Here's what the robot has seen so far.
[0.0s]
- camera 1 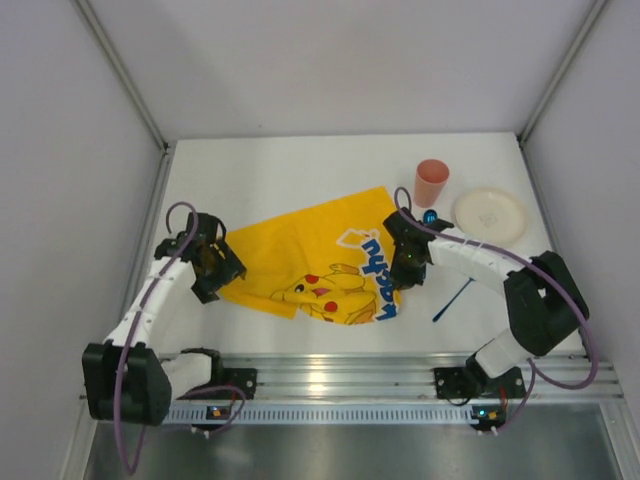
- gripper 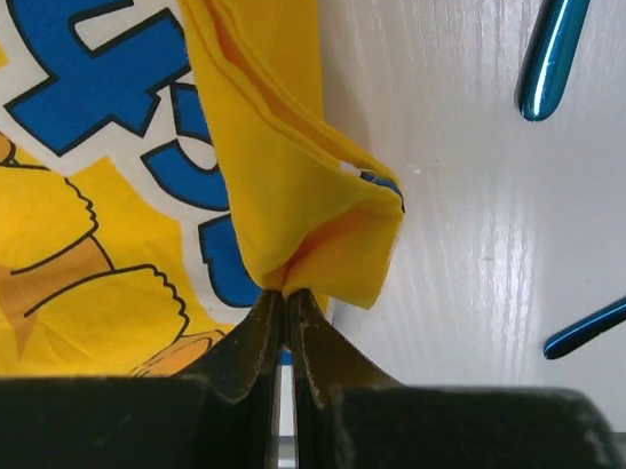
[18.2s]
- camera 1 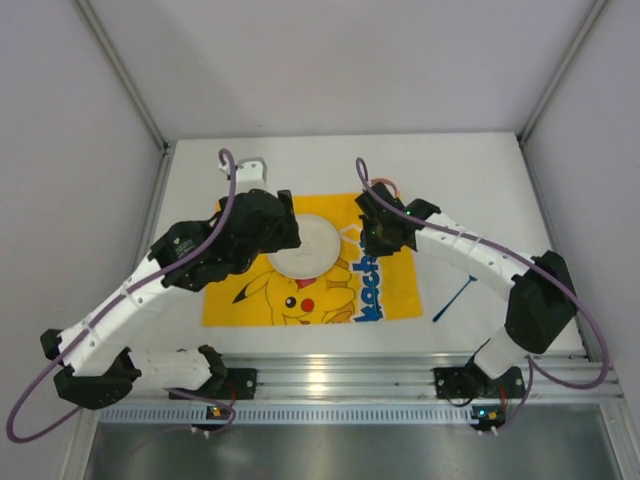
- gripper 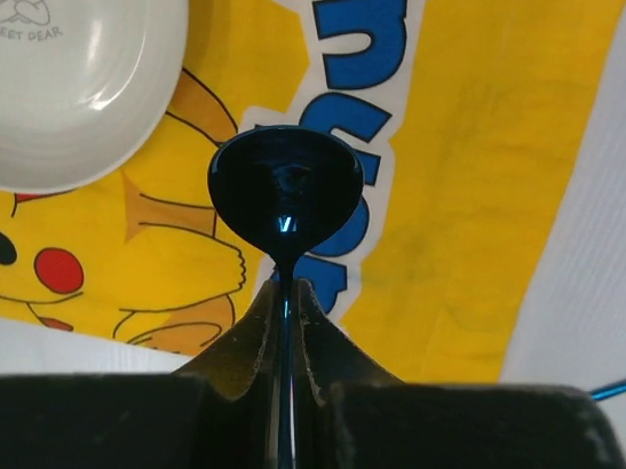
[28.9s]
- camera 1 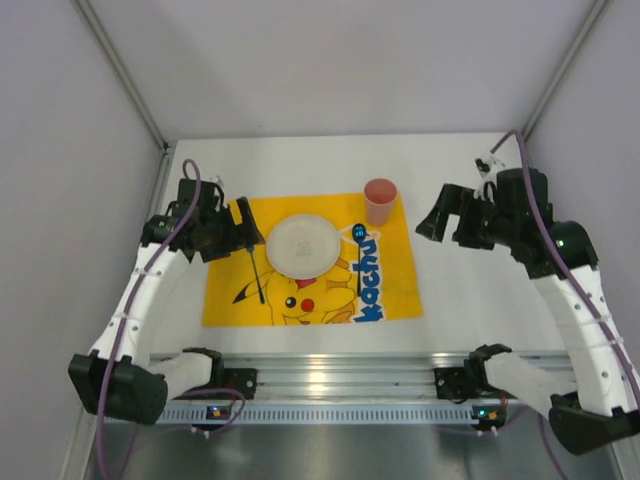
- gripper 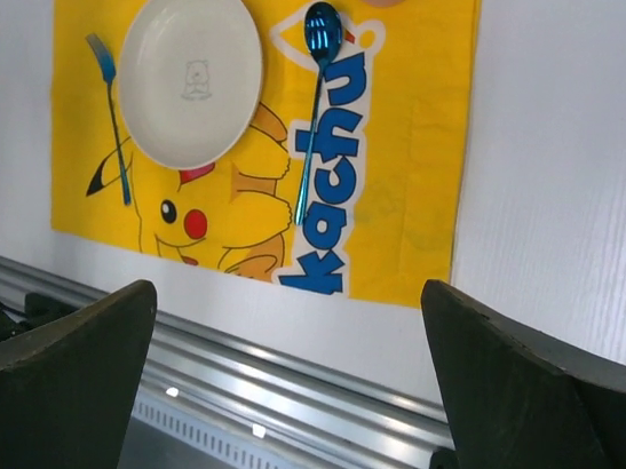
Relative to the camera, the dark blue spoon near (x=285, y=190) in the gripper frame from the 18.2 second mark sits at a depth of 124mm.
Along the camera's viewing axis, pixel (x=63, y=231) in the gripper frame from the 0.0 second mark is 165mm out.
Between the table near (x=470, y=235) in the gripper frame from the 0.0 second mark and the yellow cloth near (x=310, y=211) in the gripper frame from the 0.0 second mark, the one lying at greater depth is the table.
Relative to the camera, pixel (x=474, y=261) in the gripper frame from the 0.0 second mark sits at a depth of 163mm.
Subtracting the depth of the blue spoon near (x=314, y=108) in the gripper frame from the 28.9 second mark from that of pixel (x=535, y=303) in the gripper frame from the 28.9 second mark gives -62mm.
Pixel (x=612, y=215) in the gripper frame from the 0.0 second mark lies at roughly 146mm from the camera.
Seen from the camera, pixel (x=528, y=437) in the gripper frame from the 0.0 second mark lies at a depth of 32mm.
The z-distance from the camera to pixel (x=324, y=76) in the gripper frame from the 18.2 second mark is 221mm.
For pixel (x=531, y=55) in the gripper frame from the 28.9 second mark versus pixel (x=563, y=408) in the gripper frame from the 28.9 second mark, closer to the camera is pixel (x=563, y=408) in the gripper frame from the 28.9 second mark.
